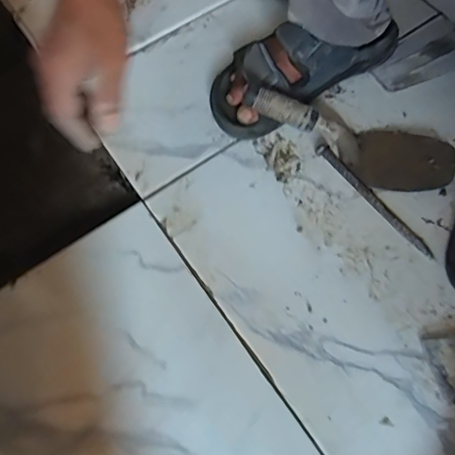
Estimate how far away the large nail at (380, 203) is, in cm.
53.9
